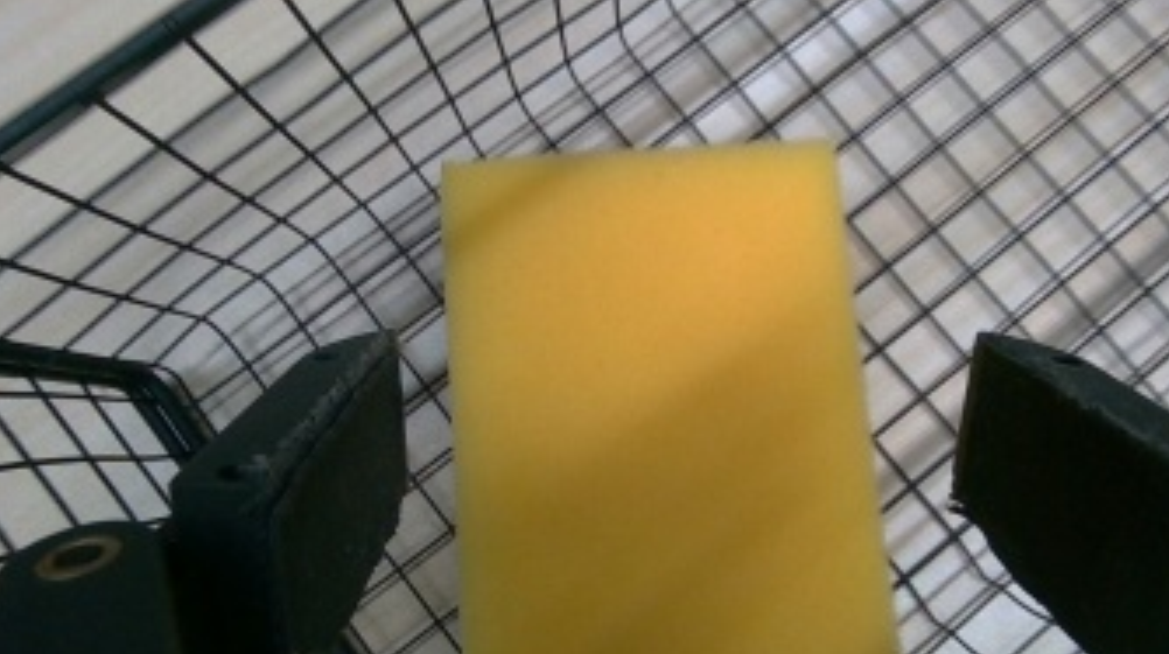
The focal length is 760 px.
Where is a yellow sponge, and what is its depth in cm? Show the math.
Location: (680, 617)
Opposite edges: (457, 464), (866, 440)
Apparent size = √((866 - 457)² + (464 - 440)²) = 410 px
True size ≈ 6.2 cm
Distance from the camera = focal length · true size / apparent size = 760 · 6.2 / 410 = 11.5 cm
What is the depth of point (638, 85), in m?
0.166
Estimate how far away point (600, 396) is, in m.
0.117
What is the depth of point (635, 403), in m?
0.117
